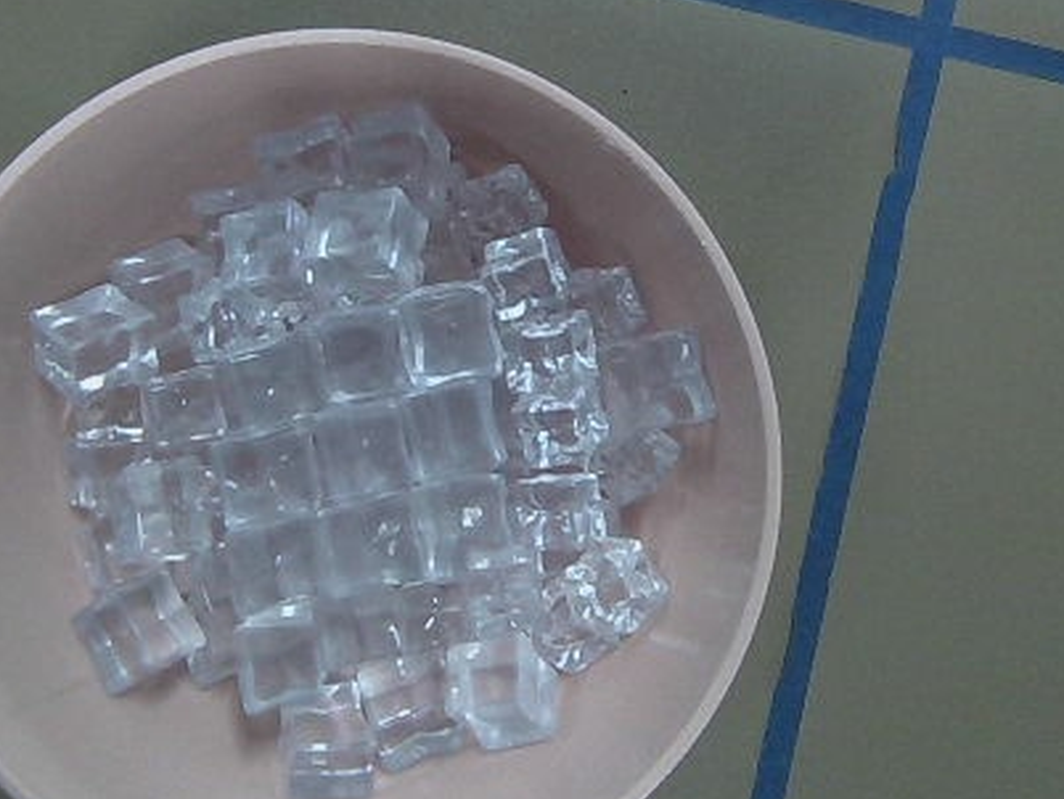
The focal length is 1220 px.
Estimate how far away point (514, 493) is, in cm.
32.0
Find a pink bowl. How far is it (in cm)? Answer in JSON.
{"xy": [154, 784], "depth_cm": 30.4}
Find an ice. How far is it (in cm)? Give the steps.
Location: (138, 628)
Opposite edges: (90, 655), (183, 604)
Size in pixels = √((183 − 90)² + (655 − 604)²) = 106 px
Real size ≈ 2.7 cm
Distance from the camera = focal length × real size / size in pixels = 1220 × 2.7 / 106 = 31.1 cm
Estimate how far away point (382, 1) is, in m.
0.374
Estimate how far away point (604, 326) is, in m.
0.324
